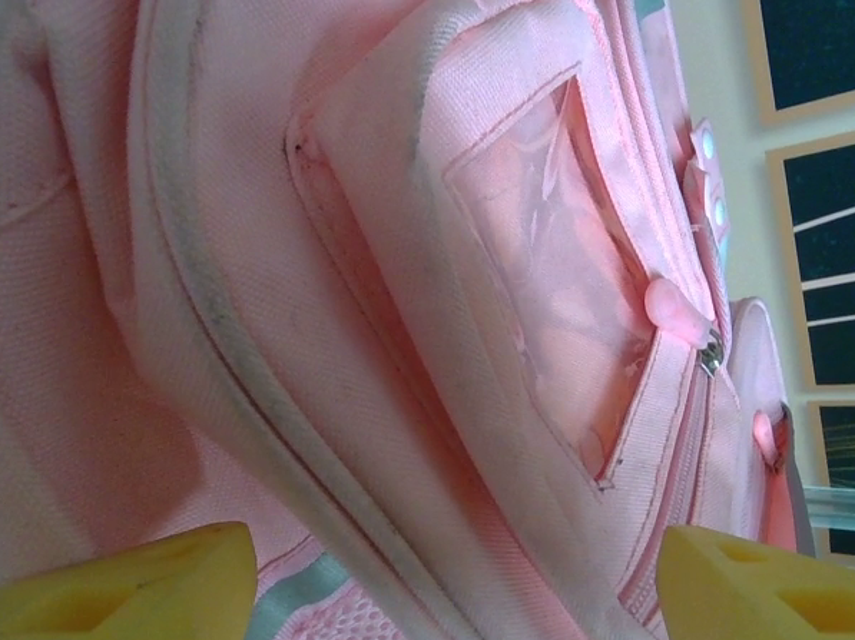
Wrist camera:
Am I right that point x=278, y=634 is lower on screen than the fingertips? Yes.
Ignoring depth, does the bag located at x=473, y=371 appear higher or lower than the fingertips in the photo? Higher.
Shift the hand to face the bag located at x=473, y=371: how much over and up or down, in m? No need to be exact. Right: 0.00 metres and up: 0.03 metres.
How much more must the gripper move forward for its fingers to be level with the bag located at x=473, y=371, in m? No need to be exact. About 0.01 metres.
